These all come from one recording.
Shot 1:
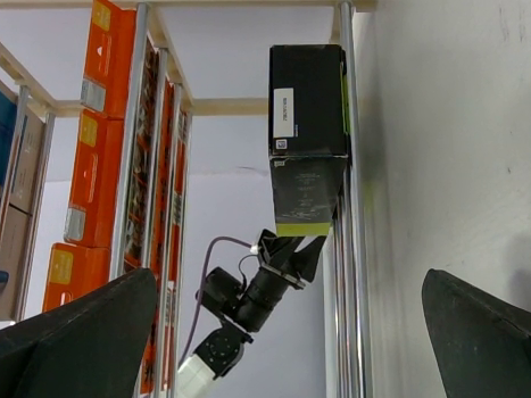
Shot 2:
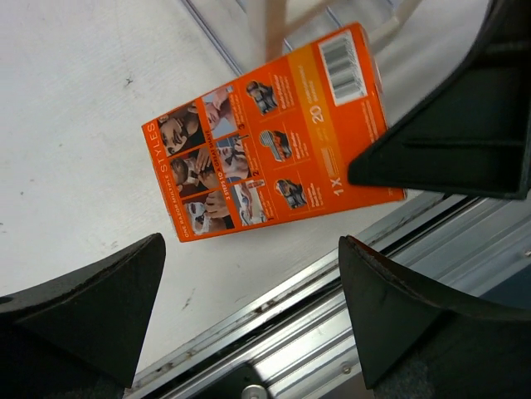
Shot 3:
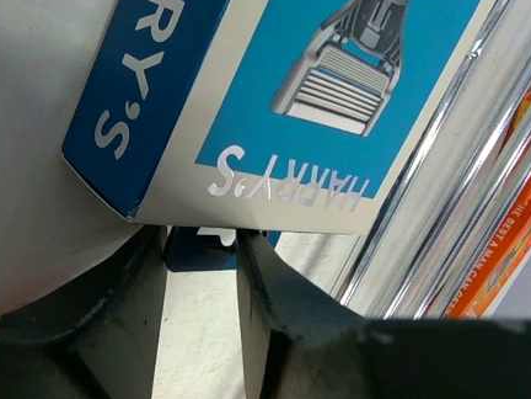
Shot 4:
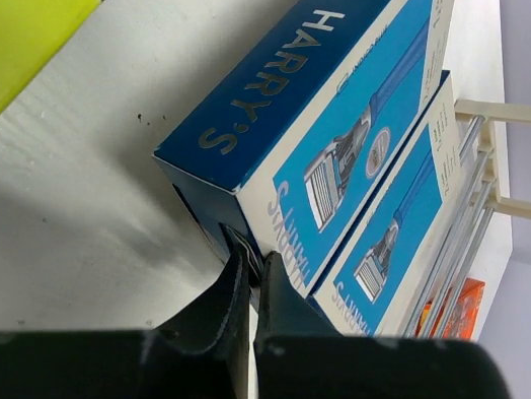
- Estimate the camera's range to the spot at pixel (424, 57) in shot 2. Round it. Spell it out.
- Thirty-seven centimetres.
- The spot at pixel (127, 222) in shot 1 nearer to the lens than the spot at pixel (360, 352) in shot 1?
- Nope.
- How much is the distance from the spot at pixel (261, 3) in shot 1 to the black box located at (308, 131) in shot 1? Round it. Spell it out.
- Thirteen centimetres.
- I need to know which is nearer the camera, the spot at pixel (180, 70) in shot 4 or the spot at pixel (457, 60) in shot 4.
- The spot at pixel (180, 70) in shot 4.
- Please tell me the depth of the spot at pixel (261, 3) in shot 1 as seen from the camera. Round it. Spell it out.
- Thirty-seven centimetres.
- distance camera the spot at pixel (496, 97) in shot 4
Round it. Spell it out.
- Forty-eight centimetres.
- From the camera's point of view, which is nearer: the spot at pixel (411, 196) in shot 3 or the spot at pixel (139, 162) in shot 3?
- The spot at pixel (139, 162) in shot 3.
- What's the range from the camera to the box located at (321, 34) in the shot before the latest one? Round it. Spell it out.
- Twelve centimetres.
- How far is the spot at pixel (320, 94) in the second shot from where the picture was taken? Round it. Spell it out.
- Nineteen centimetres.
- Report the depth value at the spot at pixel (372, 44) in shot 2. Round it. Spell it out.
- Thirty-seven centimetres.
